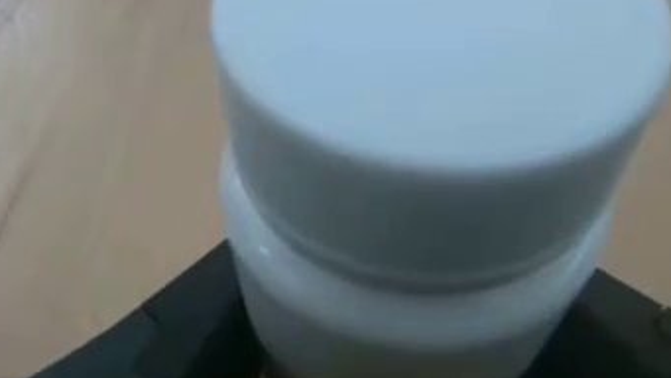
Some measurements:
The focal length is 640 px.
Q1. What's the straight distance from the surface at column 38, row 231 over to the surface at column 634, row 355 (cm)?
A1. 10.4

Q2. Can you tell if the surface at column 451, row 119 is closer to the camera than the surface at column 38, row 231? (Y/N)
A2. Y.

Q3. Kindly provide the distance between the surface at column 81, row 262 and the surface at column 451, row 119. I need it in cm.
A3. 9.5

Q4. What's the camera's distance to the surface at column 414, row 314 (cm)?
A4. 5.3

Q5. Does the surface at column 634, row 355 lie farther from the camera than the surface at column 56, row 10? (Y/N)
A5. N.

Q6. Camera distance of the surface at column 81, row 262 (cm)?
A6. 11.7

